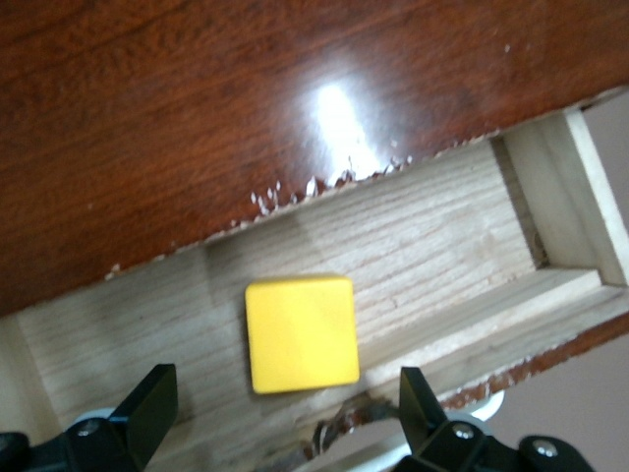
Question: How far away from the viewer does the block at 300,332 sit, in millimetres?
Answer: about 176 millimetres

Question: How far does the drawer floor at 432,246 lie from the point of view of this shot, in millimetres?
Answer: about 232 millimetres

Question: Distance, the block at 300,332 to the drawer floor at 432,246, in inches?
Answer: about 4.1 inches

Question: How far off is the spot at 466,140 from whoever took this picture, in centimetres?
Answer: about 14.6 centimetres

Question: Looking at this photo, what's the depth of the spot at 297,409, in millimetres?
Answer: about 183 millimetres

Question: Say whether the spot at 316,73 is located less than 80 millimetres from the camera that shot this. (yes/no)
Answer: no

